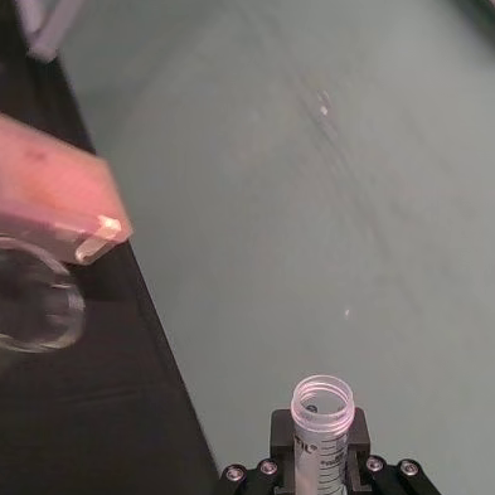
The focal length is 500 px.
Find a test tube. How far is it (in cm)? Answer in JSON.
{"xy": [324, 409], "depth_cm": 14.6}
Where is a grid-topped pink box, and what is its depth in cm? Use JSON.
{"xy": [22, 183], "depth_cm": 33.9}
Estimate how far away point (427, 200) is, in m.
0.725
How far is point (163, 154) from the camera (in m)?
0.958
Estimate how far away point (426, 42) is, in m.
0.762
